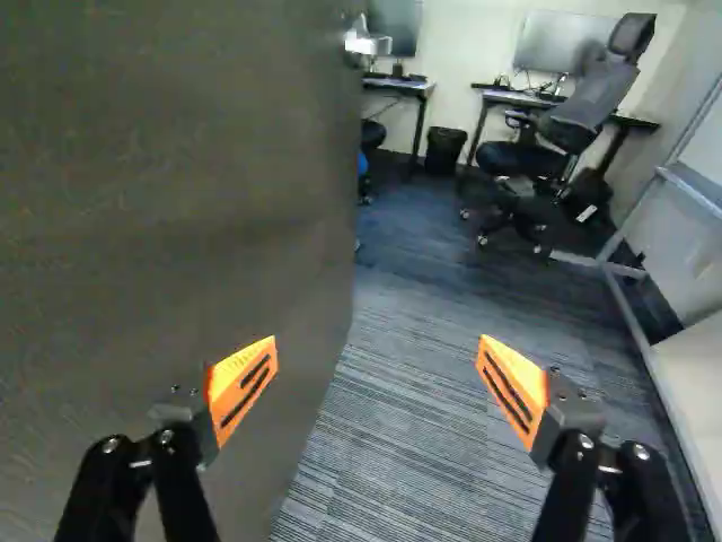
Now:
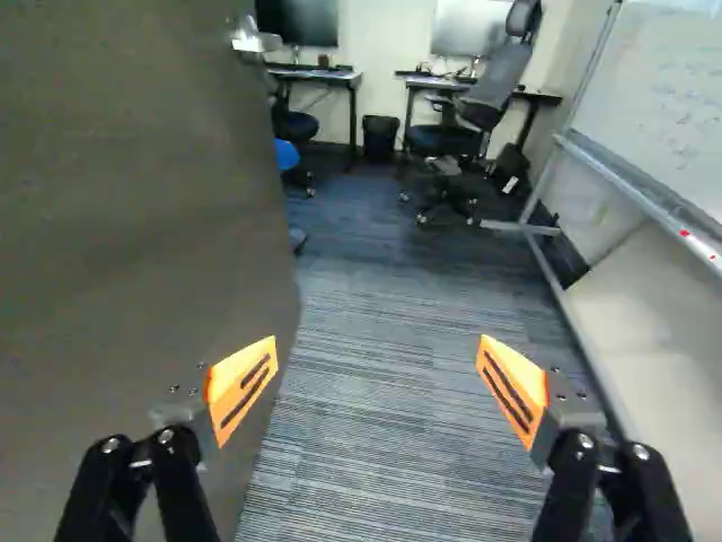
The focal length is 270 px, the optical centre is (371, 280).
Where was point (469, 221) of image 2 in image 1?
[537, 250]
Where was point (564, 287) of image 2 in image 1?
[651, 343]
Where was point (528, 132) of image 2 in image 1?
[612, 158]
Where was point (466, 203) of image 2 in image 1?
[533, 229]
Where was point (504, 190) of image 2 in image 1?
[579, 219]
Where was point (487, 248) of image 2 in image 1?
[556, 283]
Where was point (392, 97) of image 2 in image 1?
[463, 110]
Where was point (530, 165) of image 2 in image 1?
[614, 195]
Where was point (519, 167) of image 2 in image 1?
[599, 196]
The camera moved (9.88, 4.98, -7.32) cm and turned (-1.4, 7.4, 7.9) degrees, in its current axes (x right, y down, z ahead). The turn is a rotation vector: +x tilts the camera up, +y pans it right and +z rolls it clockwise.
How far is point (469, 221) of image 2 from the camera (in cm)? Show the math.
Match in image 1: (537, 250)
Lens distortion: small
Without the rotation = (537, 250) rotated by (1.4, -7.4, -7.9) degrees = (487, 227)
Shift in x = 487 - 469 = 18 px
Pixels from centre = 487 - 371 = 116 px
Depth = (focal length × move right - pixels from centre × move ahead) / shift = (270 × 9.88 - 116 × (-7.32)) / 18 = (2667.6 - (-849.12)) / 18 = 3516.72 / 18 = 195.4 cm
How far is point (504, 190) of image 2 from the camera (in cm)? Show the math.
Match in image 1: (579, 219)
Lens distortion: small
Without the rotation = (579, 219) rotated by (1.4, -7.4, -7.9) degrees = (520, 194)
Shift in x = 520 - 504 = 16 px
Pixels from centre = 520 - 371 = 149 px
Depth = (focal length × move right - pixels from centre × move ahead) / shift = (270 × 9.88 - 149 × (-7.32)) / 16 = (2667.6 - (-1090.68)) / 16 = 3758.28 / 16 = 234.9 cm
